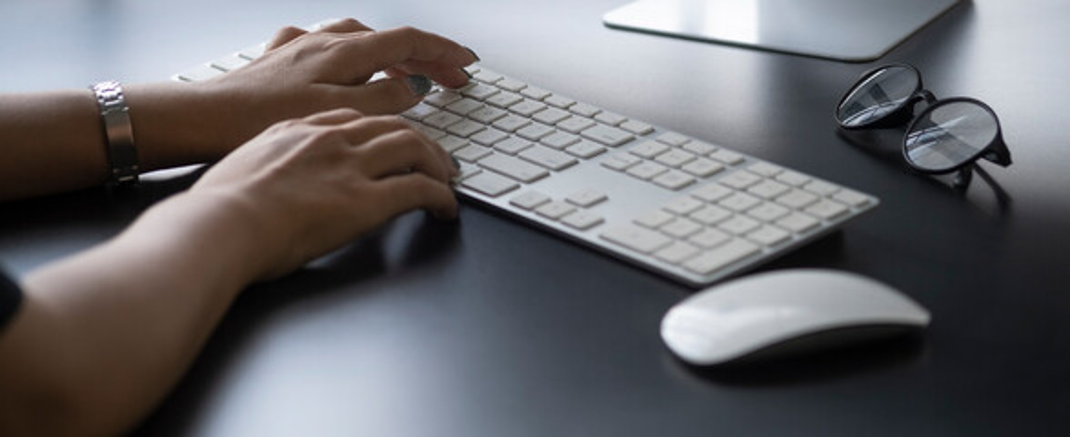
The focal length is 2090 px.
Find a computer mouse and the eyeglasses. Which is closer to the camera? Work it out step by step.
Computer mouse: pixel (787, 315), depth: about 90.4 cm
Eyeglasses: pixel (927, 130), depth: about 109.6 cm
Depths: 90.4 < 109.6
Closer to the camera: computer mouse
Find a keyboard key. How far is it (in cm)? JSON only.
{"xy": [721, 257], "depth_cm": 97.2}
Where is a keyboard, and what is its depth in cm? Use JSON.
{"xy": [615, 181], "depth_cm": 105.6}
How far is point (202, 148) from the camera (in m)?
1.13
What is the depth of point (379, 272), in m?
1.01
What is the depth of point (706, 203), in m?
1.02
